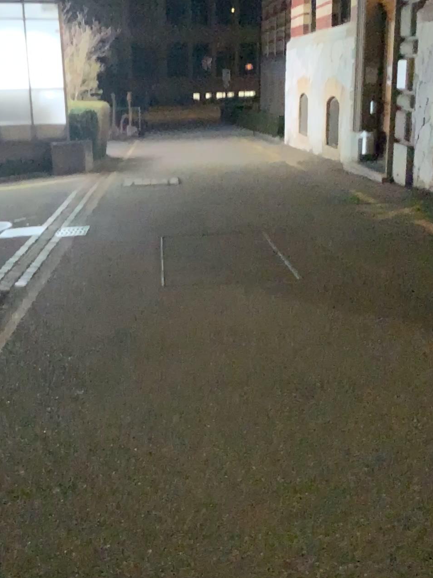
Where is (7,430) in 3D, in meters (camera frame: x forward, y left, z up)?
(3.46, 1.00, -0.67)

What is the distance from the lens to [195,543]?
254 cm

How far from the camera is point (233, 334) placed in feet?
15.1

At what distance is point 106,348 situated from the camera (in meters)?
4.47

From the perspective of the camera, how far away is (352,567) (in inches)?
93.9

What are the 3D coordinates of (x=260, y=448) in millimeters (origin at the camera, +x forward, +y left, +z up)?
(3194, -189, -687)

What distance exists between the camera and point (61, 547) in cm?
254

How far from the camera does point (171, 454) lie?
3.17m

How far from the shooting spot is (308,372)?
4.00 meters

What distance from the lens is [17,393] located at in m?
3.89

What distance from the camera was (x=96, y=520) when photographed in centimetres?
270

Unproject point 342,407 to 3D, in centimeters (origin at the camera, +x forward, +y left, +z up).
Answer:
(357, -61, -57)
